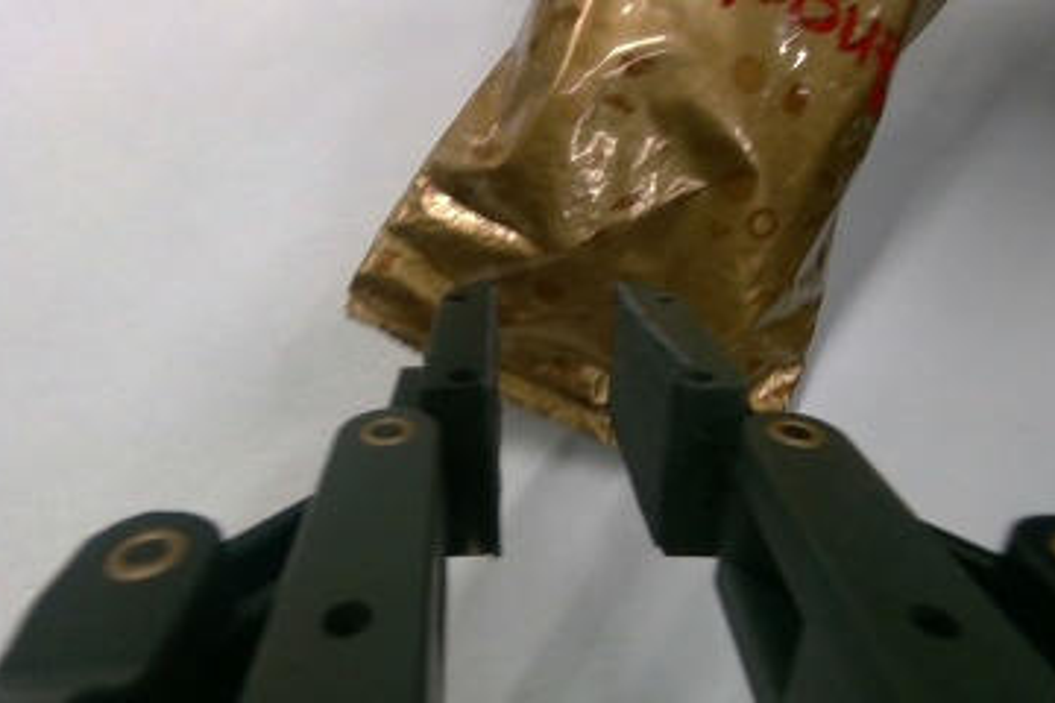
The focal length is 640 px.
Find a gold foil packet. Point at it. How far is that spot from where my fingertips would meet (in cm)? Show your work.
Where the fingertips would meet: at (569, 363), depth ≈ 11.2 cm
Gold foil packet: at (643, 159), depth ≈ 10.6 cm
Ahead = object depth - fingertip depth = 10.6 - 11.2 = -0.6 cm
Right of the fingertips ≈ 1.2 cm
Down from the fingertips ≈ -3.4 cm
Total distance = sqrt(ahead^2 + right^2 + down^2) = sqrt((-0.6)^2 + 1.2^2 + (-3.4)^2) = 3.7 cm
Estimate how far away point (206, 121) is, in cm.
20.6
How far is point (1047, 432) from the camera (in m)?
0.137
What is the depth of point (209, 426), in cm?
14.4
